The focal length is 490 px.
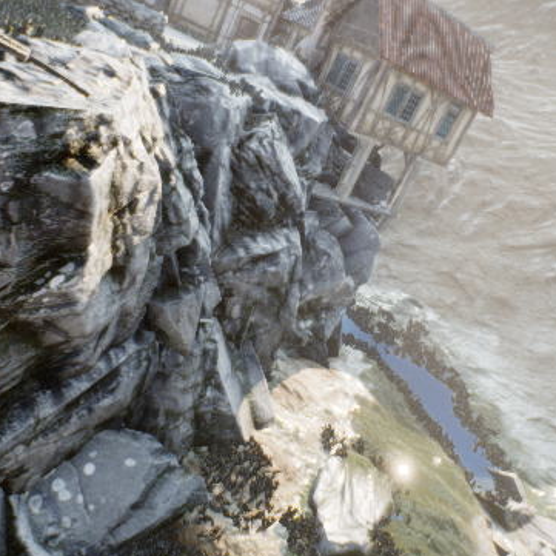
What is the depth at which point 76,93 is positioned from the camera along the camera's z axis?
610cm

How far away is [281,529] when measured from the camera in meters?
12.3

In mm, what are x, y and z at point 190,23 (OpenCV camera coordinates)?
(-4663, -13651, 25262)

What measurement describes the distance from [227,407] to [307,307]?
23.3 feet

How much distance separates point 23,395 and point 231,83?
28.1ft

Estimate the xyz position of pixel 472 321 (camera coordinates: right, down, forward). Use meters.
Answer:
(12.66, 2.65, 31.51)

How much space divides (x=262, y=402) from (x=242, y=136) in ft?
24.3

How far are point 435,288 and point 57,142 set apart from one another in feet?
101

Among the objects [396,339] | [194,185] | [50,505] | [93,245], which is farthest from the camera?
[396,339]

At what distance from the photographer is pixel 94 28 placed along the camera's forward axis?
1126 centimetres

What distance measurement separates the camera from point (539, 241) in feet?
130

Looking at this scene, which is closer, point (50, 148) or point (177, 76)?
point (50, 148)

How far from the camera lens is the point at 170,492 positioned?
10.7 metres

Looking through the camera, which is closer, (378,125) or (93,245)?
(93,245)

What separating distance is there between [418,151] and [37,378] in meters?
17.8

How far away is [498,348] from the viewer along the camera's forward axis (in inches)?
1174

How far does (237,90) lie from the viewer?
41.5 feet

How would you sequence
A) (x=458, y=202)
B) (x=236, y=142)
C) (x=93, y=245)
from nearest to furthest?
(x=93, y=245) → (x=236, y=142) → (x=458, y=202)

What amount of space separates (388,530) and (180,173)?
10.7 m

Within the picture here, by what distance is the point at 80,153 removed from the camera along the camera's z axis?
19.7 feet

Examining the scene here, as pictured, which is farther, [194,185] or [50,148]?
[194,185]

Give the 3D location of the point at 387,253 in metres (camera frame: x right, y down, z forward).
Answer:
(8.27, -2.01, 36.27)

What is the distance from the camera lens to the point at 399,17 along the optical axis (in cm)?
1792
